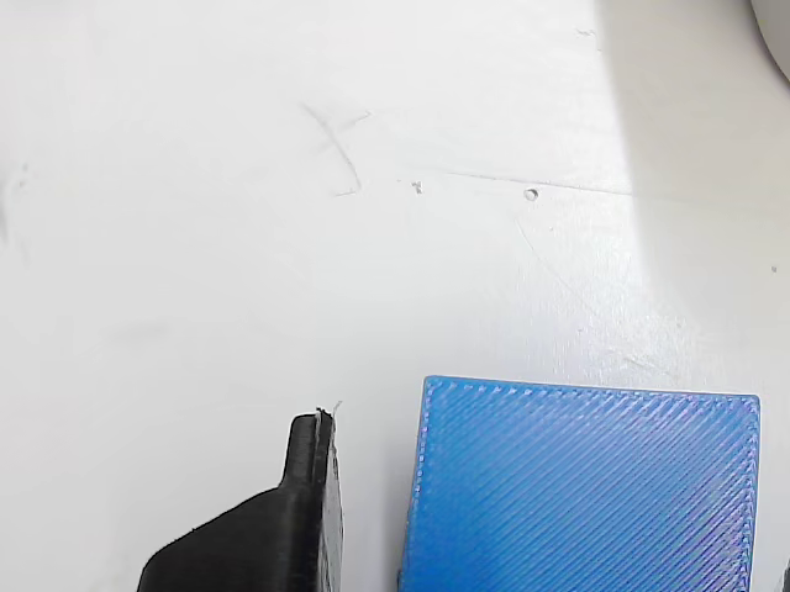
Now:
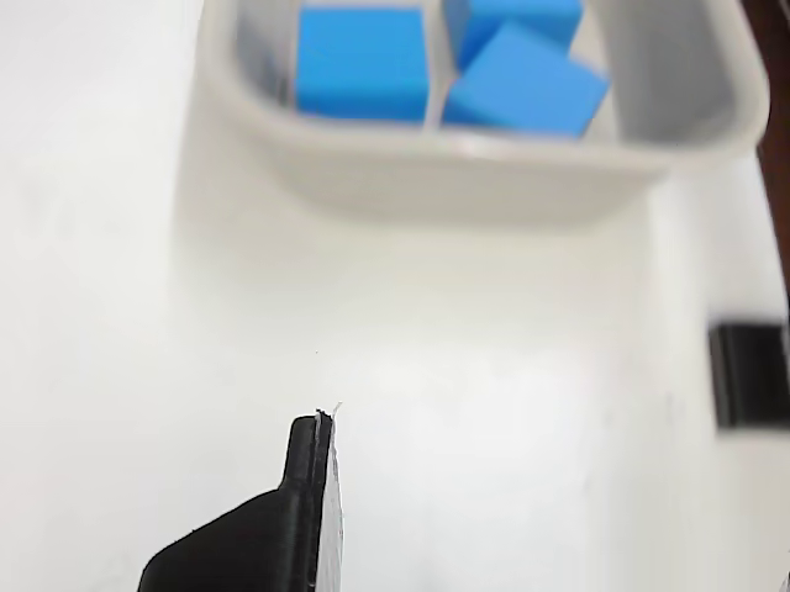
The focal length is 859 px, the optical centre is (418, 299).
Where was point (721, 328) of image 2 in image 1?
out of view
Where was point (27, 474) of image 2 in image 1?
out of view
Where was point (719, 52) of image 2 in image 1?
out of view
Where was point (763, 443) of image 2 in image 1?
out of view
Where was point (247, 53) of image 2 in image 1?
out of view
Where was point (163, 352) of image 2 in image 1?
[634, 349]
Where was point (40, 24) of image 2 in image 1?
out of view
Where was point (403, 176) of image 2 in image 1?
out of view
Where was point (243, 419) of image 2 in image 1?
out of view
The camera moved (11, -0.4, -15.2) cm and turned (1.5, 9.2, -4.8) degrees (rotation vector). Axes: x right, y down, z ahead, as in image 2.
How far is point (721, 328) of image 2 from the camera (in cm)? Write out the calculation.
In image 1: out of view, so can't triangulate
Estimated depth ≈ 33.7 cm
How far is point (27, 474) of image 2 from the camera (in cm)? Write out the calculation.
In image 1: out of view, so can't triangulate
Estimated depth ≈ 28.2 cm
